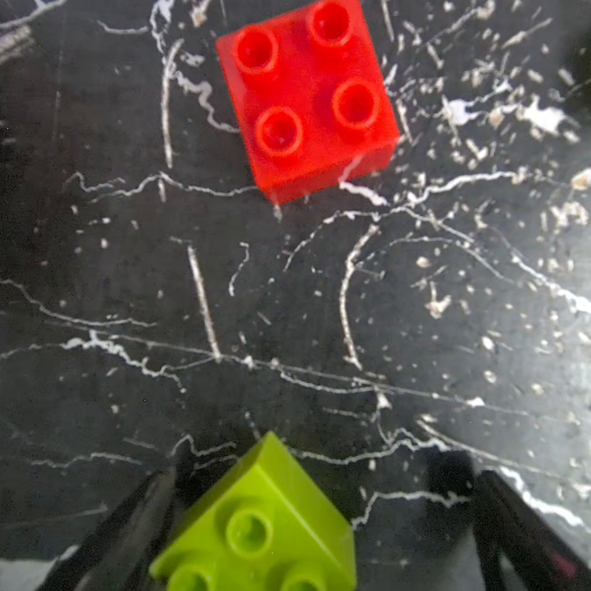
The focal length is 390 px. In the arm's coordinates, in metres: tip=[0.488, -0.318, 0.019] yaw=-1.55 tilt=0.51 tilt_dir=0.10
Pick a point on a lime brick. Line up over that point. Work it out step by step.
Lime brick: pixel (258, 540)
Where the gripper would land: (325, 493)
Error right in the image ≈ -0.013 m
Error up in the image ≈ -0.002 m
Image right, in the arm's axes = (cos(yaw), sin(yaw)) = (cos(-1.55), sin(-1.55)) = (0.021, -1.000)
Image up, in the arm's axes = (-sin(yaw), cos(yaw)) = (1.000, 0.021)
Move = error right × image right + error up × image up = -0.013 × (0.021, -1.000) + (-0.002) × (1.000, 0.021) = (-0.002, 0.013) m
Goal = tip + move = (0.488, -0.318) + (-0.002, 0.013) = (0.486, -0.305) m
Distance to move = √((-0.002)² + 0.013²) = 0.013 m
Lined up before moving (within 0.02 m)? 0.013 < 0.02, so yes
